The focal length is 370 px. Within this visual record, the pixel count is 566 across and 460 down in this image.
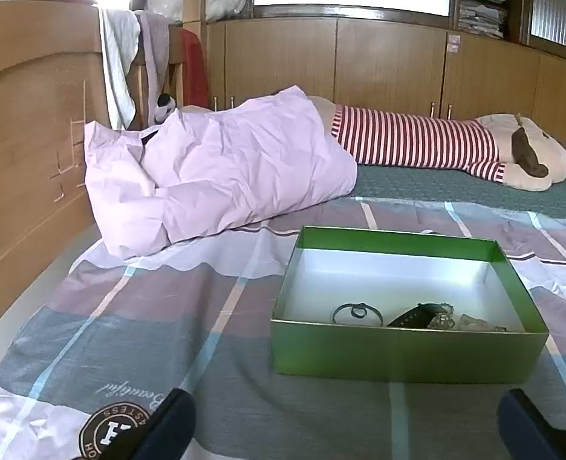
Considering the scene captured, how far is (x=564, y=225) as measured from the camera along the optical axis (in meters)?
0.654

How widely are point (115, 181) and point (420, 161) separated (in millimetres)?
826

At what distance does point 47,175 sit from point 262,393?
0.503 meters

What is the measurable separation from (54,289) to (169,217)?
226 mm

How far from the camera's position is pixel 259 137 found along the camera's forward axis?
0.743 m

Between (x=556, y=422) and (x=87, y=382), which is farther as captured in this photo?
(x=87, y=382)

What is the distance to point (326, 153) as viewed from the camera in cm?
76.7

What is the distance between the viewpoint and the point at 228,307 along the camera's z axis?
466 mm

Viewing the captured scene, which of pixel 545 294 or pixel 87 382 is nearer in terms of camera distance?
pixel 87 382

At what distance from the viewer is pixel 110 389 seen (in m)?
0.340

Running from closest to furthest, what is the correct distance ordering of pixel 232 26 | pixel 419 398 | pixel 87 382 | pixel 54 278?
pixel 419 398
pixel 87 382
pixel 54 278
pixel 232 26

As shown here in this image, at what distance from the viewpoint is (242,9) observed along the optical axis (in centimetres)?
118.6

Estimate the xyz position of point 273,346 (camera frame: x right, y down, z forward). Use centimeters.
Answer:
(-1.1, 11.0, 34.3)

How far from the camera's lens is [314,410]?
31.3cm

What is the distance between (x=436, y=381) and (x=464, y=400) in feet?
0.118

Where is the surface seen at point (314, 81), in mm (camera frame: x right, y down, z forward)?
(92, -524, 1231)

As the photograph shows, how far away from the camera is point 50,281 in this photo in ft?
1.713

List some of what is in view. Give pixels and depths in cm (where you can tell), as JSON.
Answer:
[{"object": "green box", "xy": [409, 352], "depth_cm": 31.7}, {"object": "crumpled pink pillow", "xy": [218, 173], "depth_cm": 66.5}, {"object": "dark ring bracelet", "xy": [357, 313]}, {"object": "striped plush toy", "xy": [448, 145], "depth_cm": 102.1}, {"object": "black watch strap", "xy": [415, 315], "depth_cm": 37.3}]
